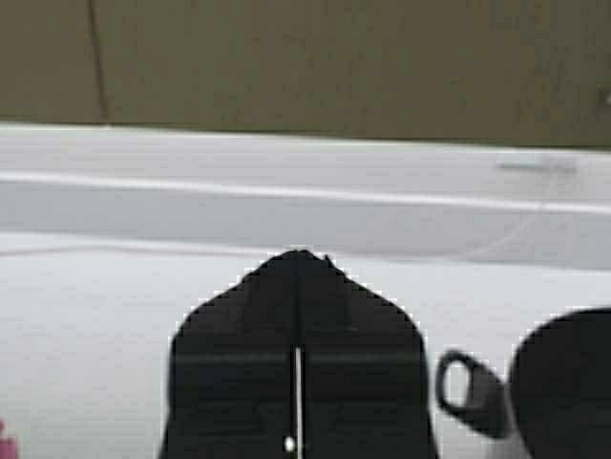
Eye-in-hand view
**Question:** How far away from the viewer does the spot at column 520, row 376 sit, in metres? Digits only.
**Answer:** 0.571

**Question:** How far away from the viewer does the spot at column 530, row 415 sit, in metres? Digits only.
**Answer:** 0.620

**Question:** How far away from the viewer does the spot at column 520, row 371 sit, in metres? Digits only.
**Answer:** 0.565

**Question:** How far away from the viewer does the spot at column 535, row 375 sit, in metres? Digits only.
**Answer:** 0.590

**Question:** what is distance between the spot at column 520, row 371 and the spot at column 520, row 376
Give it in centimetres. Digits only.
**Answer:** 0.9

